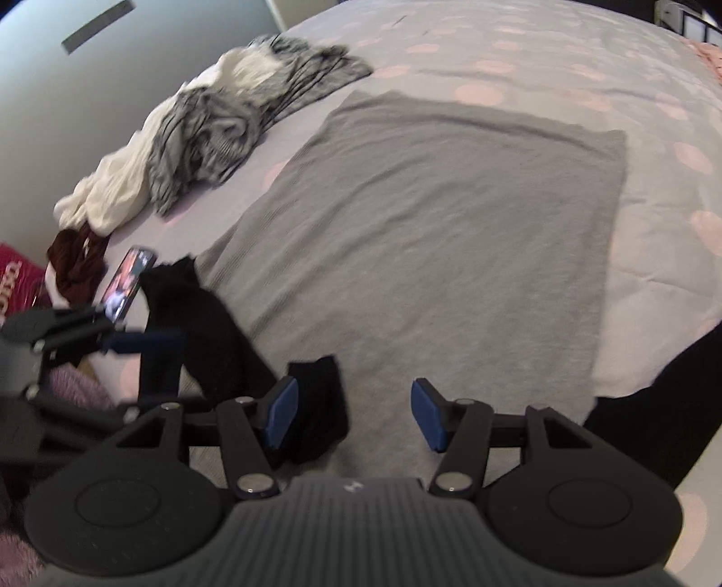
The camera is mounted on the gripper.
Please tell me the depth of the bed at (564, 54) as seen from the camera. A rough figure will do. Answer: 17in
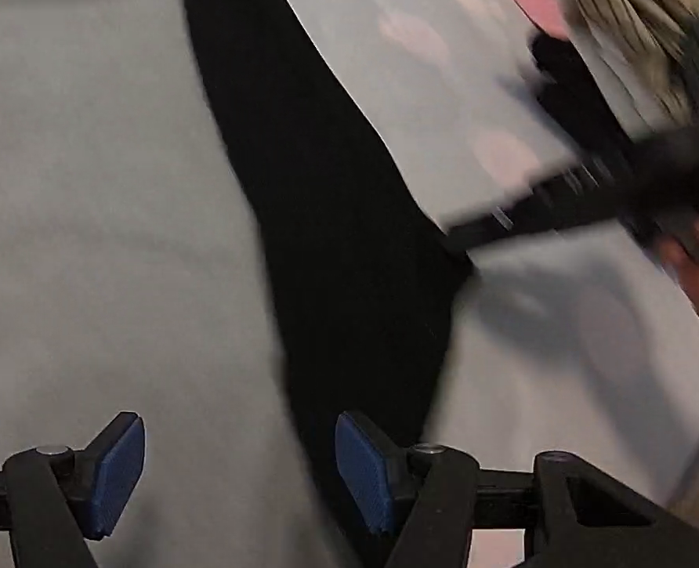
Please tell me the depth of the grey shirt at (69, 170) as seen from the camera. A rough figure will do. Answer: 10in
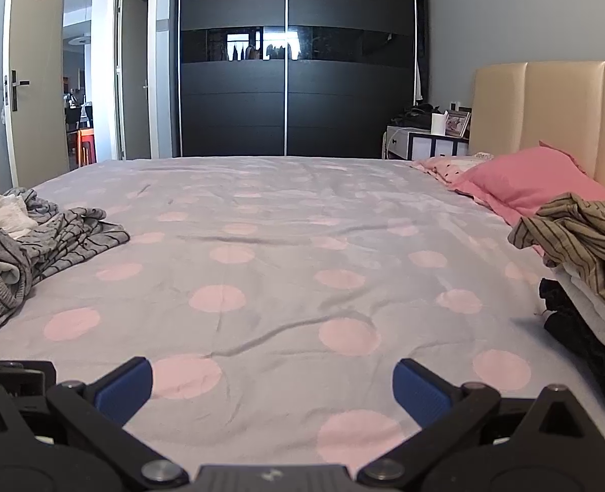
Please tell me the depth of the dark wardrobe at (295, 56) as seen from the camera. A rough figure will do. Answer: 93in
